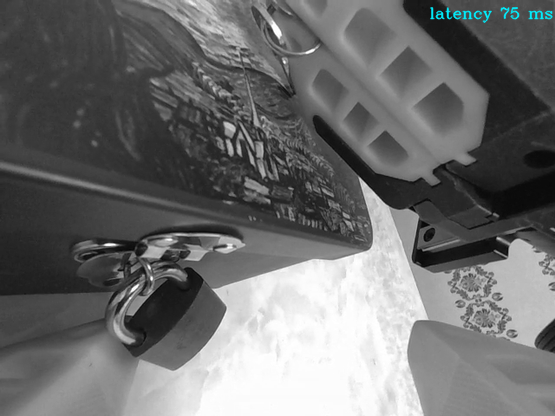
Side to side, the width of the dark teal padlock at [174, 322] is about 2.3 centimetres.
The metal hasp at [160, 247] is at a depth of 6.0 centimetres.
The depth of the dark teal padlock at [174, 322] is 7.8 centimetres.
